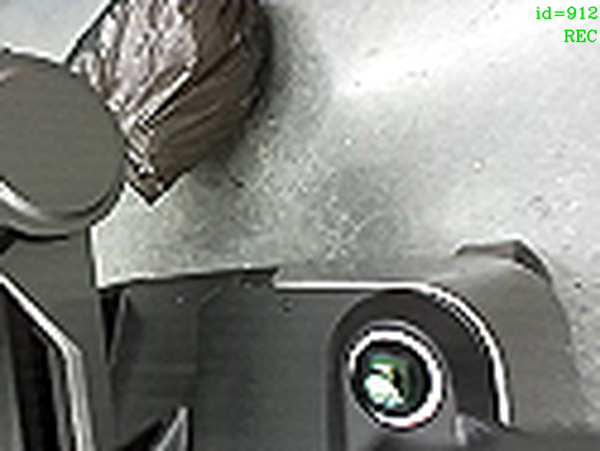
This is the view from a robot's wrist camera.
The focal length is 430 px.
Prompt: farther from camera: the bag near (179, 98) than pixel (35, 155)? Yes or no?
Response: Yes

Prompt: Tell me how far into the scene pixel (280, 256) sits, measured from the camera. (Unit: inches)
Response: Pixel (280, 256) sits about 25.6 inches away.

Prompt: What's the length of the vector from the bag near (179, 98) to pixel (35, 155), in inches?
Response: Close to 12.7 inches.

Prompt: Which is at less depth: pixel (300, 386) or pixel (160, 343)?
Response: Pixel (300, 386), it seems.

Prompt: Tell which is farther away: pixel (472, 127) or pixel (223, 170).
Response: My answer is pixel (223, 170).

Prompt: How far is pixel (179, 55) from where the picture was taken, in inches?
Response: Its depth is about 21.2 inches.

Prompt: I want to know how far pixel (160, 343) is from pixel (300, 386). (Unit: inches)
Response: Roughly 8.6 inches in a straight line.

